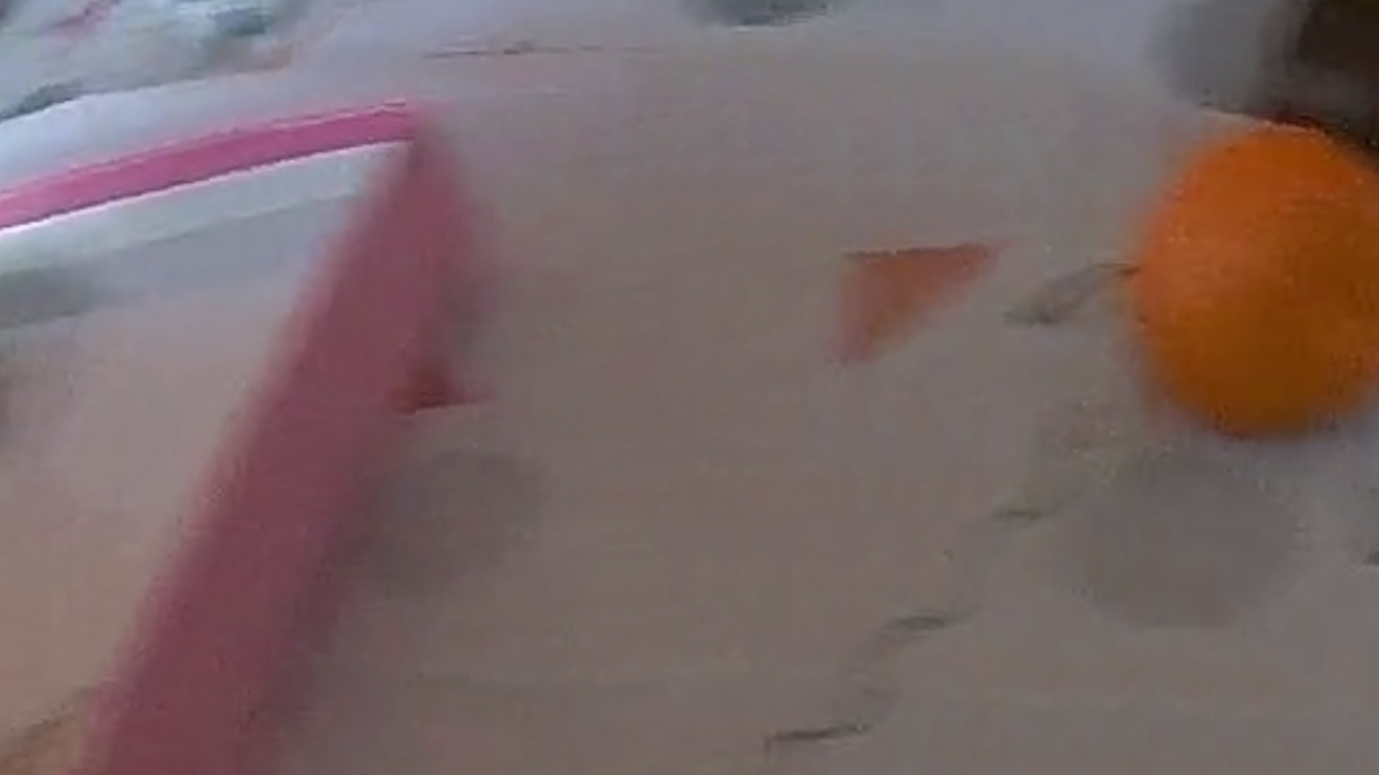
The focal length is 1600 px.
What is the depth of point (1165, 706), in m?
0.184
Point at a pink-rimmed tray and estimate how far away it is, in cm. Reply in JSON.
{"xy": [202, 329], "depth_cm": 27.2}
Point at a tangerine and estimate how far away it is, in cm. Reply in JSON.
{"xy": [1279, 246], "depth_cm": 18.8}
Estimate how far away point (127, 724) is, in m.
0.176
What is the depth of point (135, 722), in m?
0.177
